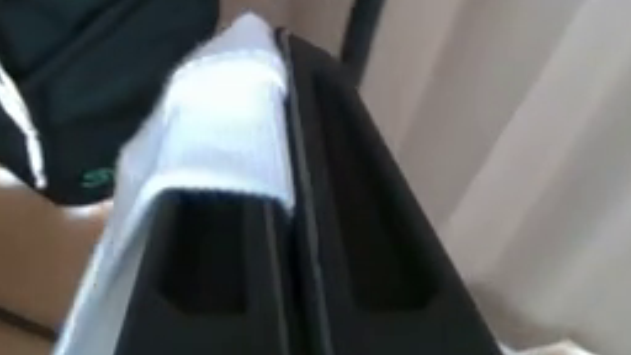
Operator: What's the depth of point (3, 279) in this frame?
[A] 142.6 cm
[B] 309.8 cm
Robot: A
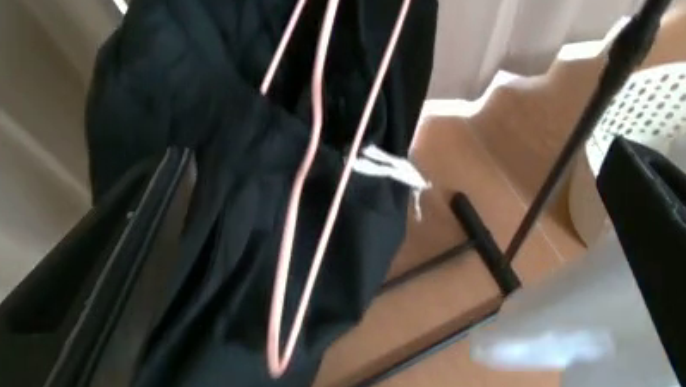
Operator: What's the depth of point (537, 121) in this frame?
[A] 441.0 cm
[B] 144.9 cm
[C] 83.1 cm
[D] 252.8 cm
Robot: B
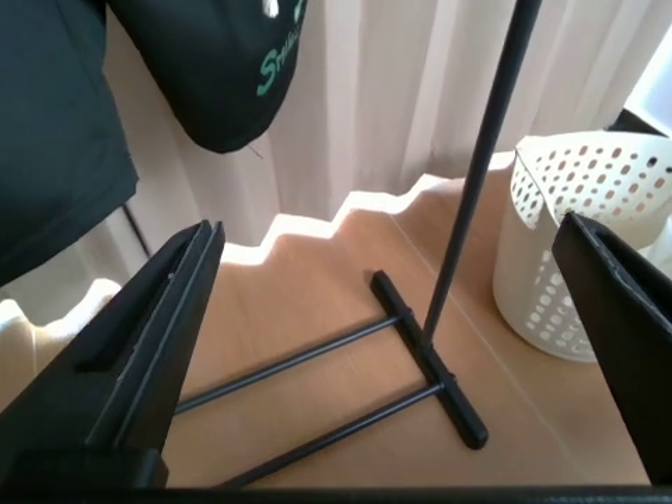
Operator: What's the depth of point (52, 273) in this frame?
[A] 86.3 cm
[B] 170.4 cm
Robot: A
